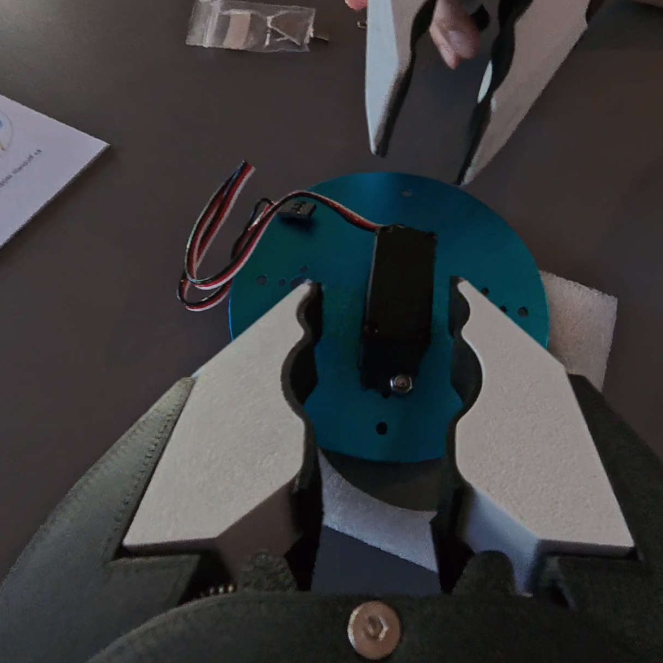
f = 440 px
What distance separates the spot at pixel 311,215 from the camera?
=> The range from the camera to the spot at pixel 311,215 is 17.3 cm.
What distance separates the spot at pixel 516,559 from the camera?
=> The range from the camera to the spot at pixel 516,559 is 6.3 cm.
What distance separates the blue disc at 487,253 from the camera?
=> The range from the camera to the blue disc at 487,253 is 17.1 cm.
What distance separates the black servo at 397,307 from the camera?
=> The range from the camera to the black servo at 397,307 is 13.1 cm.
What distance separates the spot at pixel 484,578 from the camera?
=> The range from the camera to the spot at pixel 484,578 is 5.6 cm.
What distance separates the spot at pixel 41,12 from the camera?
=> The range from the camera to the spot at pixel 41,12 is 25.8 cm.
